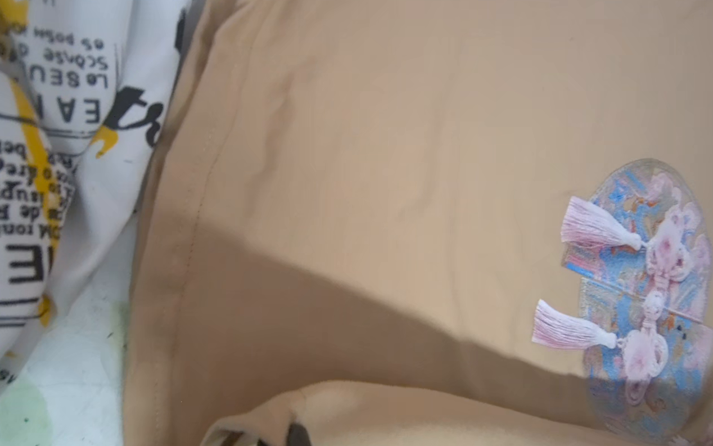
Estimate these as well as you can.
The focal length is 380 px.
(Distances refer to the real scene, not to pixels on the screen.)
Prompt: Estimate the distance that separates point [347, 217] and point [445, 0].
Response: ~108 millimeters.

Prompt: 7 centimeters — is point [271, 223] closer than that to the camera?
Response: No.

